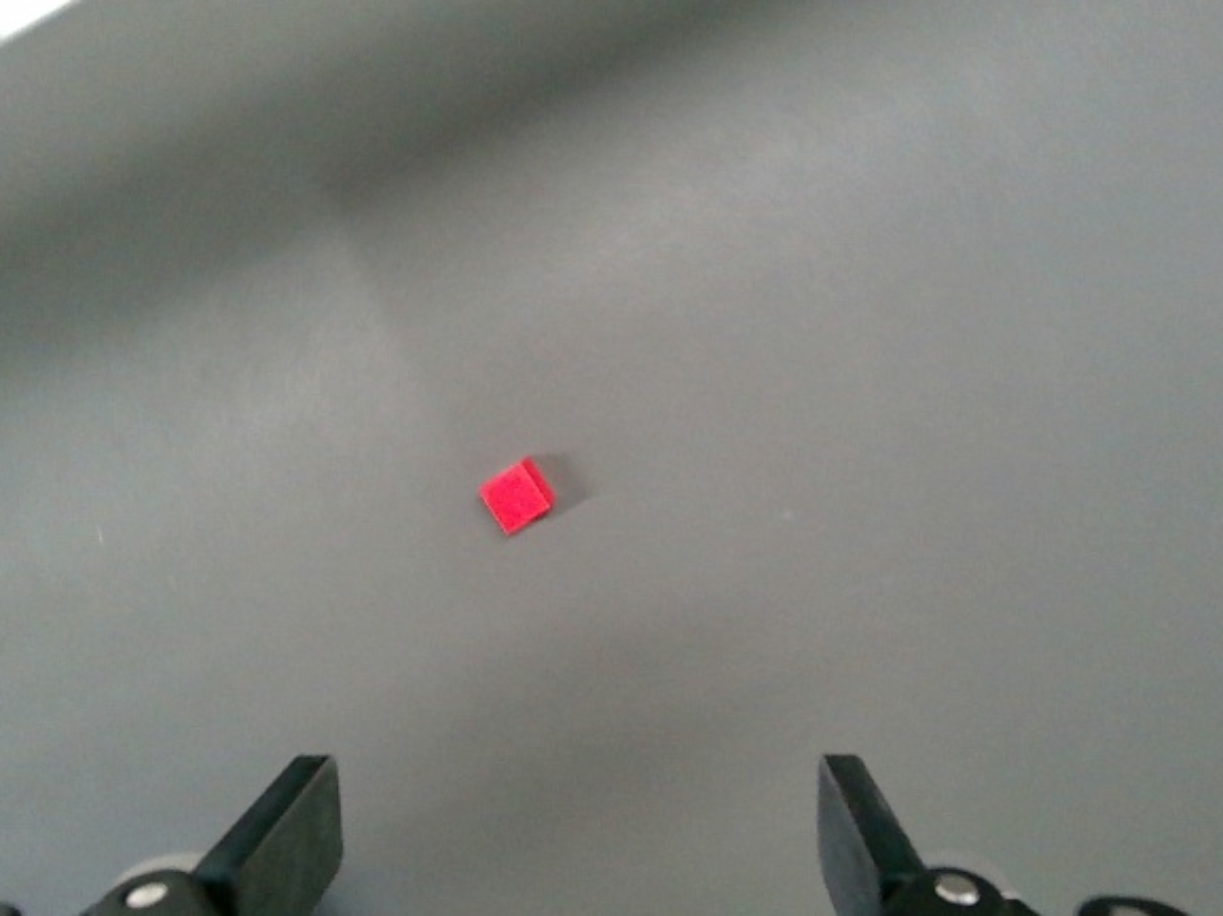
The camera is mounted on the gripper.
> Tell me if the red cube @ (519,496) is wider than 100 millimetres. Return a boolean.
false
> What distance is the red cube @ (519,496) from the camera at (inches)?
approximately 21.7 inches
